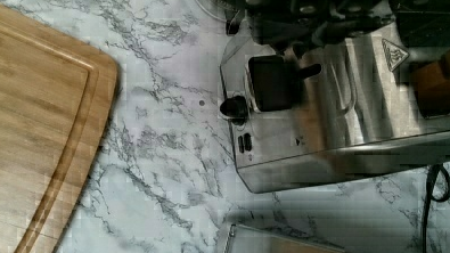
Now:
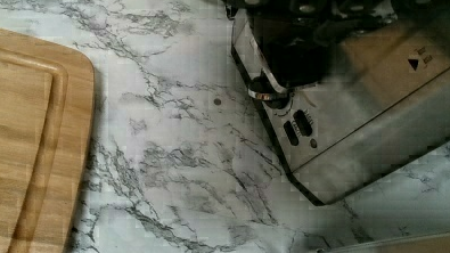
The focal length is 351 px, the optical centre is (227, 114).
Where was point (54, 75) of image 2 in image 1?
[89, 71]
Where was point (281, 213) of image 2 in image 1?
[227, 191]
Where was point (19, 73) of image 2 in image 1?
[66, 67]
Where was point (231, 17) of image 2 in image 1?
[229, 34]
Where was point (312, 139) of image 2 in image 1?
[250, 154]
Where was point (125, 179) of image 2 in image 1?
[126, 149]
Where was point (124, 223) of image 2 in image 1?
[121, 178]
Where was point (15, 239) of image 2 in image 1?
[53, 179]
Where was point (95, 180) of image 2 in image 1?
[106, 146]
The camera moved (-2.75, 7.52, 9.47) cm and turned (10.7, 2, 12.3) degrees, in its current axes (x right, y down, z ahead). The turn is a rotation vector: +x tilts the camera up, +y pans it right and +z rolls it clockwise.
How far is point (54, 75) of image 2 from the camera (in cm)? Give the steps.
In image 1: (89, 71)
Lens distortion: small
With the camera's turn undone = (89, 71) rotated by (-10.7, -2, -12.3) degrees = (75, 168)
Parallax in y = 168 - 75 = 93 px
Pixels from centre = 168 - 114 = 54 px
Depth = (focal length * move down - pixels from centre * move ahead) / parallax = (351 * 7.52 - 54 * 9.47) / 93 = (2639.52 - 511.38) / 93 = 2128.14 / 93 = 22.9 cm
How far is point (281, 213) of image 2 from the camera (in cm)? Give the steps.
In image 1: (227, 191)
Lens distortion: small
With the camera's turn undone = (227, 191) rotated by (-10.7, -2, -12.3) degrees = (239, 262)
Parallax in y = 262 - 213 = 49 px
Pixels from centre = 262 - 114 = 148 px
Depth = (focal length * move down - pixels from centre * move ahead) / parallax = (351 * 7.52 - 148 * 9.47) / 49 = (2639.52 - 1401.56) / 49 = 1237.96 / 49 = 25.3 cm
